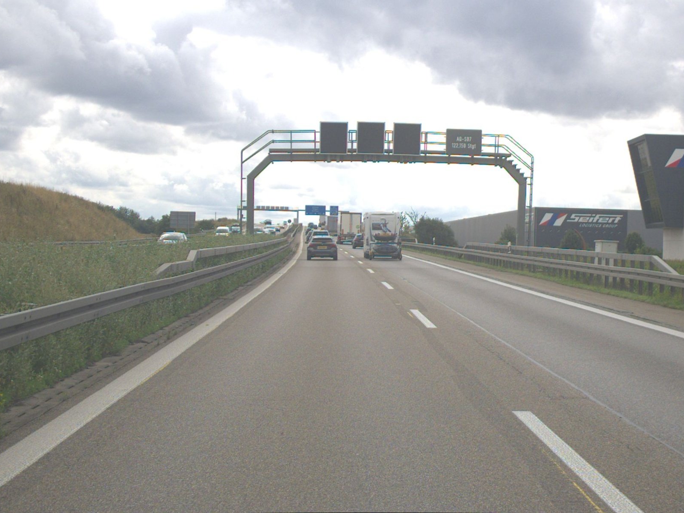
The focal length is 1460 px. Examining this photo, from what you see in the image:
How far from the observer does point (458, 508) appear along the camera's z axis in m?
8.39

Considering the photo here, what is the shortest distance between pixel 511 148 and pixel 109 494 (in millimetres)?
66494

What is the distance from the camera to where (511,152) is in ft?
241

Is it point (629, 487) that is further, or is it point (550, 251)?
point (550, 251)

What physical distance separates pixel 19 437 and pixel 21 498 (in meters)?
2.44

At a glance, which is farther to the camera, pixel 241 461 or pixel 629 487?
pixel 241 461

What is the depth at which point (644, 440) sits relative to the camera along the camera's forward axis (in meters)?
11.4

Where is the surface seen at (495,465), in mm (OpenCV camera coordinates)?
(1046, 1420, 10000)

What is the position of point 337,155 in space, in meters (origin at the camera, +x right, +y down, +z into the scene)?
(-0.20, -4.99, 72.84)

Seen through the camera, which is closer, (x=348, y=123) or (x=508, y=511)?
(x=508, y=511)

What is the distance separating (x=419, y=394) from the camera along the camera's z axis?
14511 mm

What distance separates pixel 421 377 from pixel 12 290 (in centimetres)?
451

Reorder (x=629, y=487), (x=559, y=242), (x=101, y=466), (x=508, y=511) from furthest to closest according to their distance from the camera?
1. (x=559, y=242)
2. (x=101, y=466)
3. (x=629, y=487)
4. (x=508, y=511)

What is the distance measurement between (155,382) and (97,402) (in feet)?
6.02

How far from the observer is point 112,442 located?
11.0 meters

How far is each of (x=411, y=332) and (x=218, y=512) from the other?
15602mm

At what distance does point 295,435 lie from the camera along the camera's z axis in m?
11.4

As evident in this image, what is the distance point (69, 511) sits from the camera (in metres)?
8.27

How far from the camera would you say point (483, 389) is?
14982mm

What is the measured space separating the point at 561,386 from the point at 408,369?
7.80 feet

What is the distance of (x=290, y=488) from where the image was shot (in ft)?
29.7

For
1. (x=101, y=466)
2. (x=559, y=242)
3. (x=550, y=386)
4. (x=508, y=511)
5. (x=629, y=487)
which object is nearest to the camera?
(x=508, y=511)

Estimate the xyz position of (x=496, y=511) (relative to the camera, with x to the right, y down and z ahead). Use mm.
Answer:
(876, 1435, 8276)
